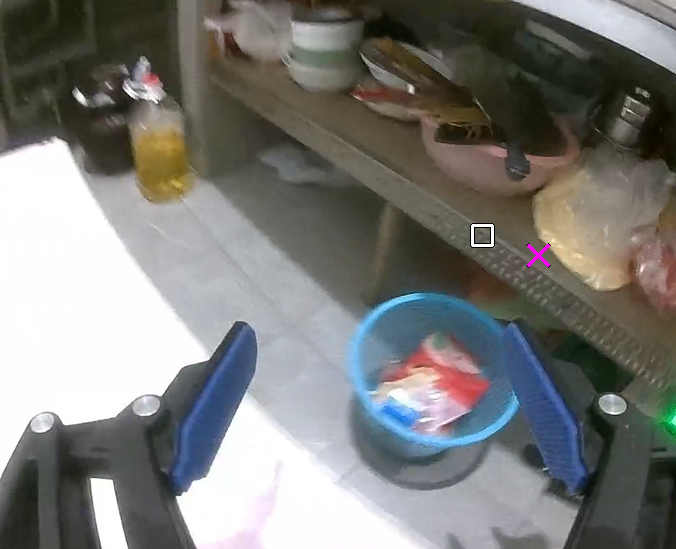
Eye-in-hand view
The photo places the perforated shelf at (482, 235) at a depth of 0.513 metres.
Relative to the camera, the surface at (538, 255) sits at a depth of 0.476 metres.
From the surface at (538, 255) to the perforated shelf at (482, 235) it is 0.083 metres.
